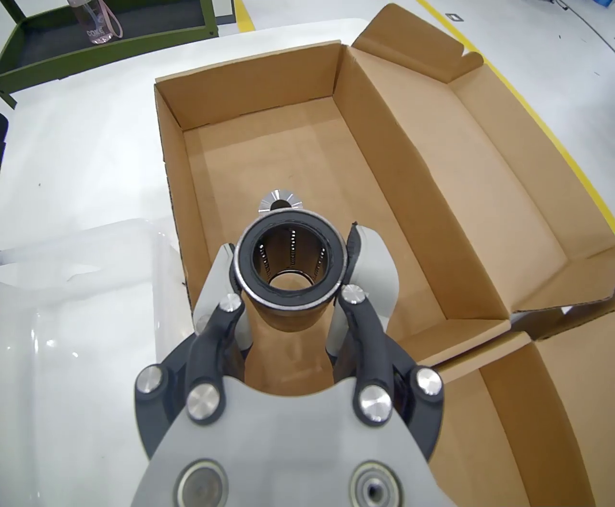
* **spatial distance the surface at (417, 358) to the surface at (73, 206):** 15 in
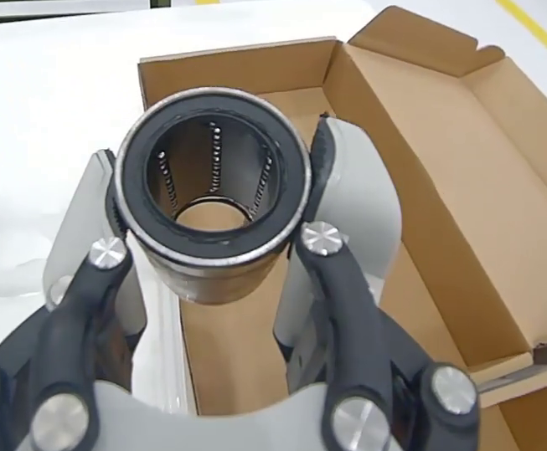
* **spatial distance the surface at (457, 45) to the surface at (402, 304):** 12 in
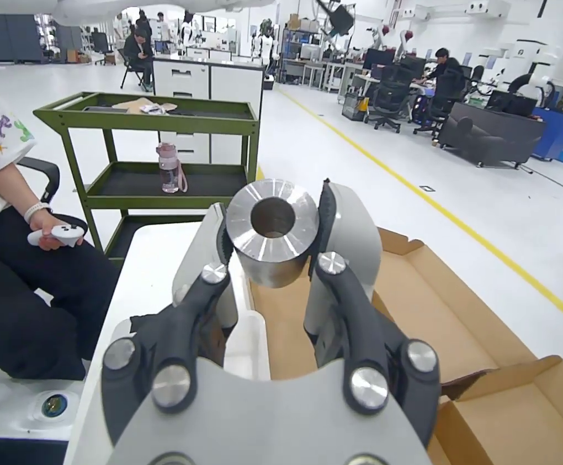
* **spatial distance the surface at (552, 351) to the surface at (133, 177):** 79 in
